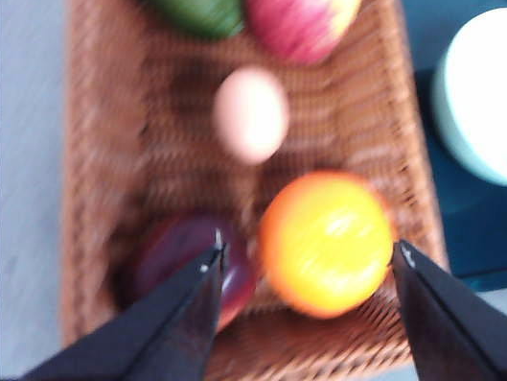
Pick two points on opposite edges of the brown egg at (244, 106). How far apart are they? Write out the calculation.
True size ≈ 5.2 cm
Endpoints: (222, 84), (281, 143)
Apparent size = sqrt((281 - 222)^2 + (143 - 84)^2) = 83 px
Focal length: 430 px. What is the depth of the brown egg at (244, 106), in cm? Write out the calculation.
Distance = focal length * true size / apparent size = 430 * 5.2 / 83 = 26.9 cm
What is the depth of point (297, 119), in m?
0.312
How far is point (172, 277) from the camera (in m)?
0.104
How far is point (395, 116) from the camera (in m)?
0.279
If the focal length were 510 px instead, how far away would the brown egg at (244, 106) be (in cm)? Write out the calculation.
Distance = focal length * true size / apparent size = 510 * 5.2 / 83 = 32.0 cm
